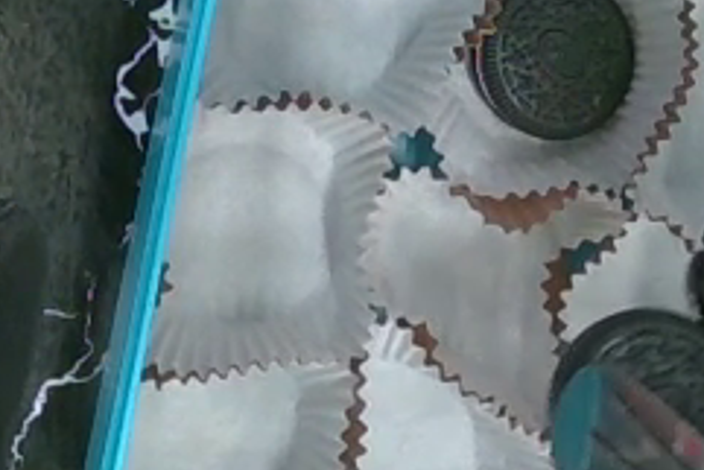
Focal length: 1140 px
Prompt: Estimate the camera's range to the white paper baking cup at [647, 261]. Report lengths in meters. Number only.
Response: 0.307

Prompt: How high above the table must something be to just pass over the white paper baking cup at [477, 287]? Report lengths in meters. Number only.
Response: 0.030

